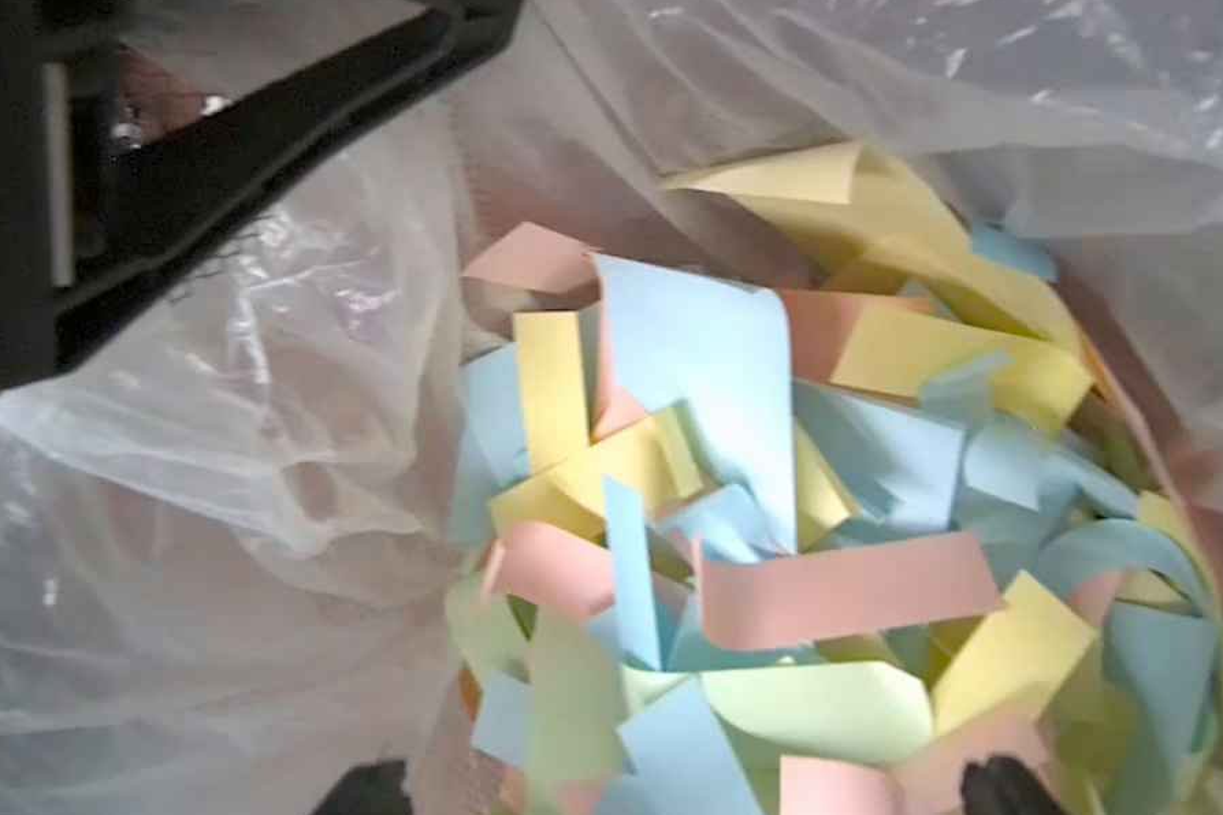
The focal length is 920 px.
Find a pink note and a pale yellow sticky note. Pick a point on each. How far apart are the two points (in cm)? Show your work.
Pink note: pixel (846, 591), depth ≈ 19.2 cm
Pale yellow sticky note: pixel (1019, 659), depth ≈ 18.6 cm
Offset in the image plane ≈ 3.6 cm
Depth offset = 19.2 - 18.6 = 0.6 cm
Total distance = √(offset in the image plane² + depth offset²) = √(3.6² + 0.6²) = 3.6 cm
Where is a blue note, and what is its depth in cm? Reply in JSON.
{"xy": [691, 802], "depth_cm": 17.6}
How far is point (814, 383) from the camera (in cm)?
19.9
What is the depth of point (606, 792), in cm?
18.5
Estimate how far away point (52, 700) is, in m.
0.14
